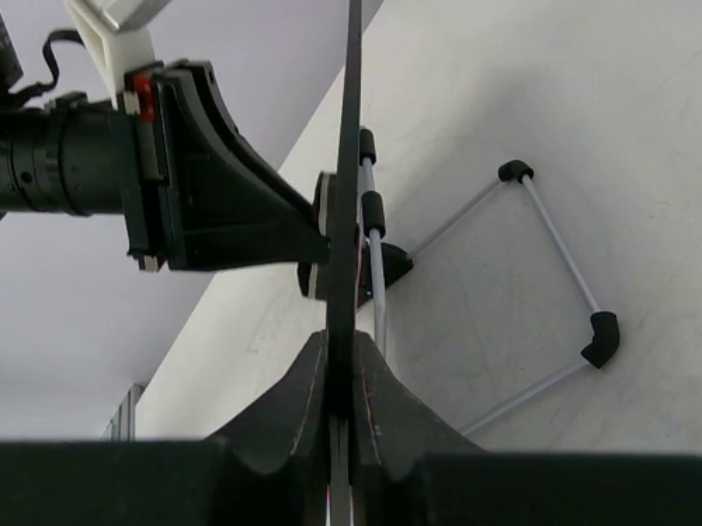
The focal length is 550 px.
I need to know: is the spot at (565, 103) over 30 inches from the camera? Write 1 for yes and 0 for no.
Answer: 0
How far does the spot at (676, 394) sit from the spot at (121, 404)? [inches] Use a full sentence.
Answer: A straight line from the spot at (121, 404) to the spot at (676, 394) would be 32.4 inches long.
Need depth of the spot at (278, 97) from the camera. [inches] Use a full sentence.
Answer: As far as I can tell, the spot at (278, 97) is 30.8 inches from the camera.
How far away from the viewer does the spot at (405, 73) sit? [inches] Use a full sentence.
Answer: The distance between the lens and the spot at (405, 73) is 22.5 inches.
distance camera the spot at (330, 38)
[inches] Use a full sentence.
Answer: The distance between the lens and the spot at (330, 38) is 30.8 inches.
